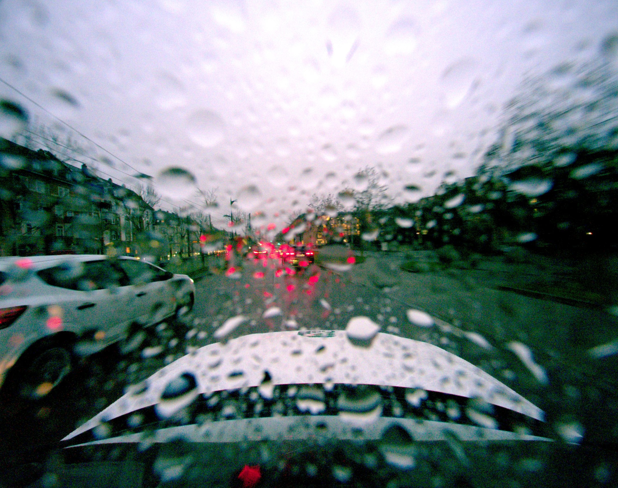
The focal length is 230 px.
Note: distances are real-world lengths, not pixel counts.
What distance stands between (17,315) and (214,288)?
6.92 m

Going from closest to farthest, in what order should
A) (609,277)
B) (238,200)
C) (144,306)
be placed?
(144,306), (609,277), (238,200)

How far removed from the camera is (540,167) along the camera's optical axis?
6.18m

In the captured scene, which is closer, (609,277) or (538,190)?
(609,277)

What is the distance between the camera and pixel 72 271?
9.37 ft

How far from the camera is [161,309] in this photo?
4.16 m

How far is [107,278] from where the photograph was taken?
3270 millimetres

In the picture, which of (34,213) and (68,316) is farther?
(34,213)

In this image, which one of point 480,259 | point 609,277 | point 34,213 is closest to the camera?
point 609,277

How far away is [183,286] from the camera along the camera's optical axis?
15.5 feet

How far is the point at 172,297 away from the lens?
438 cm

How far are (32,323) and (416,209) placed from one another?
90.5ft

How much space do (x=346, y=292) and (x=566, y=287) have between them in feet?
18.5

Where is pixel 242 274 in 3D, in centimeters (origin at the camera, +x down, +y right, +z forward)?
(177, -402, 1314)

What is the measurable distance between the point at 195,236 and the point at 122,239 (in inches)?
884

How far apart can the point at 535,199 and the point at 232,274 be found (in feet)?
68.9

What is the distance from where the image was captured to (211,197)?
1744 centimetres

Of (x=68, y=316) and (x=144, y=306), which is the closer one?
(x=68, y=316)

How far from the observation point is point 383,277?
395 inches

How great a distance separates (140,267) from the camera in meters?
3.88

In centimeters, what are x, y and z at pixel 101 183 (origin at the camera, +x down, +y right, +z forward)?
(-171, -624, 680)

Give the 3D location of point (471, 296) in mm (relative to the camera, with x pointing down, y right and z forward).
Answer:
(1396, 4139, 6060)

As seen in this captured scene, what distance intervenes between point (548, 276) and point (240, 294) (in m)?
10.4
